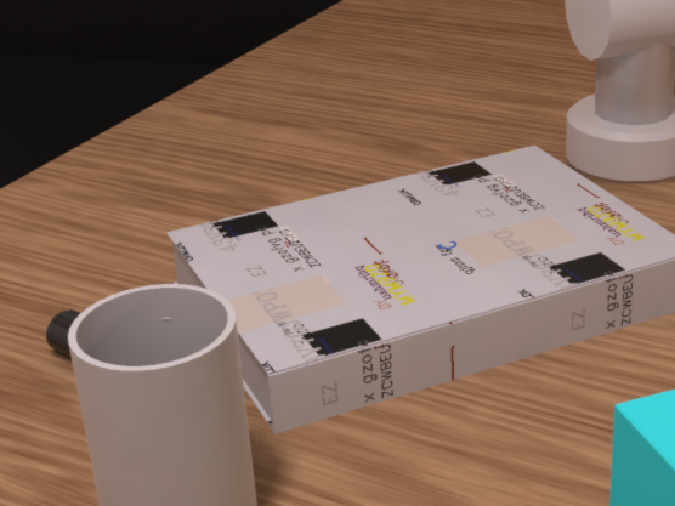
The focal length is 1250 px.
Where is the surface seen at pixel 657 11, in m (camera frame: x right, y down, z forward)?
(0.194, -0.146, 0.749)

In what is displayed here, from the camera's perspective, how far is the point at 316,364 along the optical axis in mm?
575

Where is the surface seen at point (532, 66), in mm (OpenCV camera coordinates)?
(157, -151, 1003)

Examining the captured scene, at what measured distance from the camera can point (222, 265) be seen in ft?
2.173

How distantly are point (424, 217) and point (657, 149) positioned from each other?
0.180 m

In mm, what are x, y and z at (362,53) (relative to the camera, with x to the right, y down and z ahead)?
(21, -168, 1054)

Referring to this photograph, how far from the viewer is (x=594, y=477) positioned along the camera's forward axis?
1.769 ft

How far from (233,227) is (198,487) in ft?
0.773

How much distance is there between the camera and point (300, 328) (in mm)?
600

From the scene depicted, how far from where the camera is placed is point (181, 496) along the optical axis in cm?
49.0

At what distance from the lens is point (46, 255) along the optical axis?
2.486 feet

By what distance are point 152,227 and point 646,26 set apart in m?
0.328

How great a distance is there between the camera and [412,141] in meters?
0.880

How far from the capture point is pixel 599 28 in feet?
2.496

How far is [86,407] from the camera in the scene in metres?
0.484

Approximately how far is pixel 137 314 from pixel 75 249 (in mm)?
256
